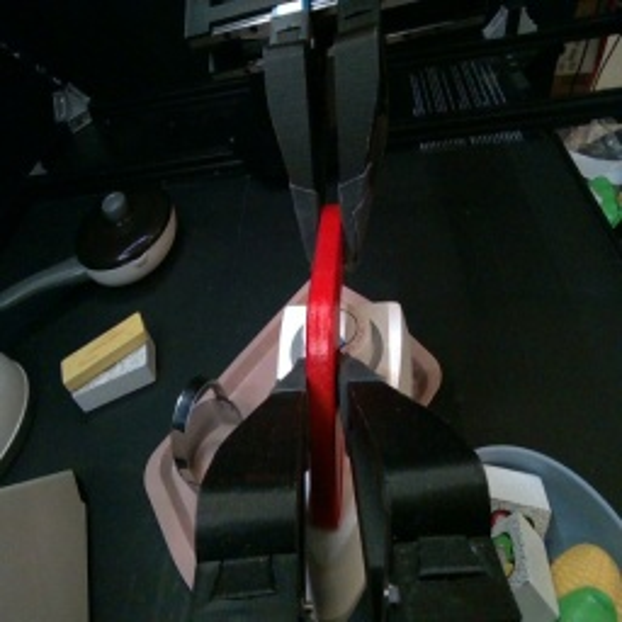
<question>Work out how far the small yellow block is from the camera's viewpoint. Measure in mm. Roughly is fine.</question>
<answer>~307mm</answer>
<question>Not the length, the width: how wide is the small yellow block (mm)? Roughly is fine.</question>
<answer>~21mm</answer>
